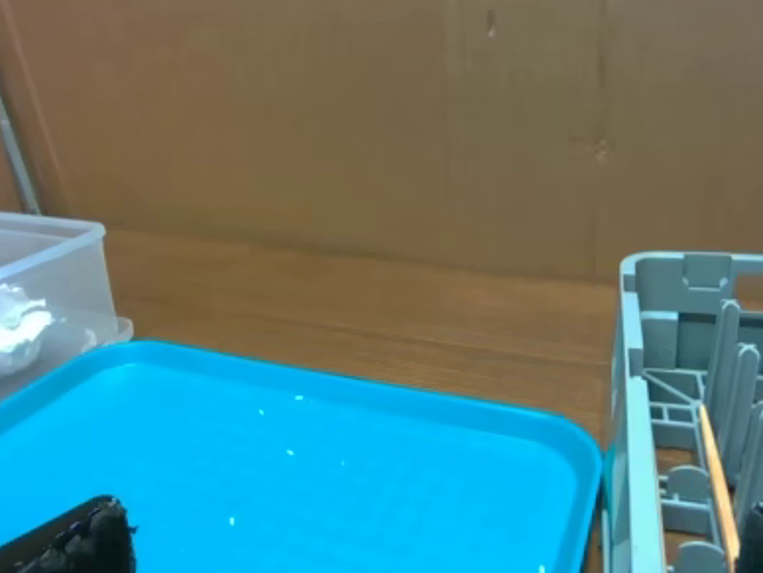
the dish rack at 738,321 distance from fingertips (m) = 0.35
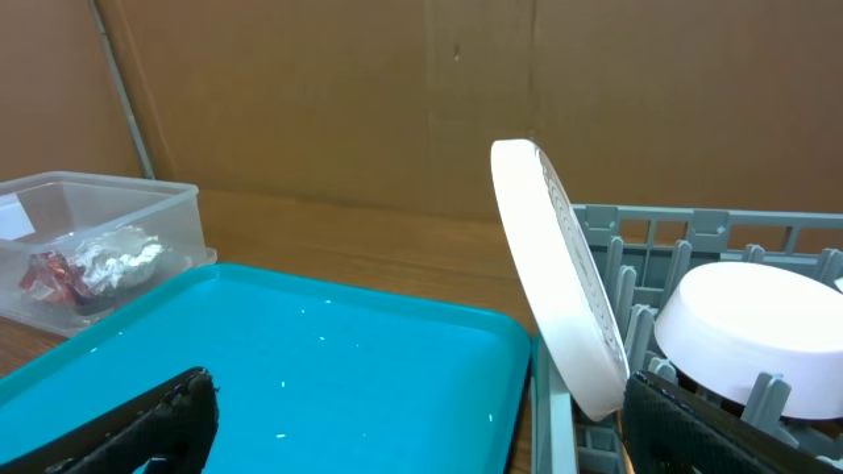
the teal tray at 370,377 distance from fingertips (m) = 0.28
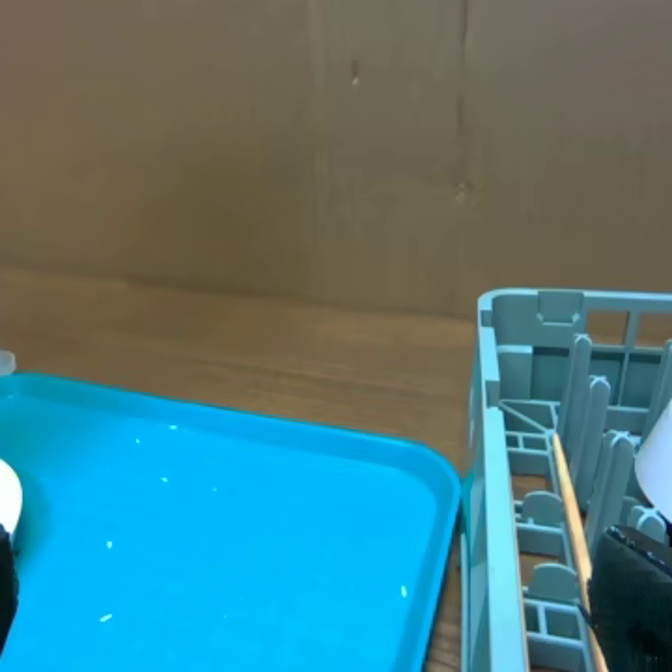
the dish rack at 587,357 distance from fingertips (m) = 0.35
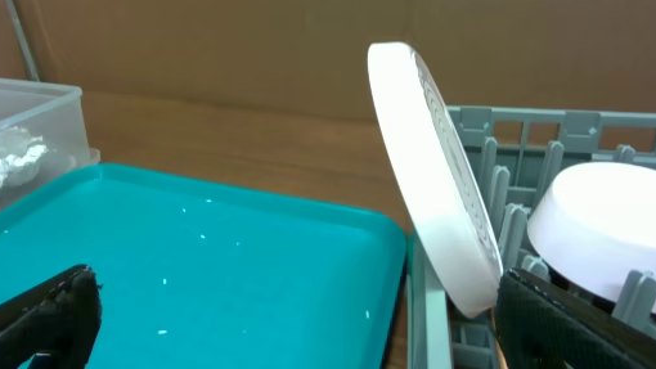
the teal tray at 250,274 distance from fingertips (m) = 0.28
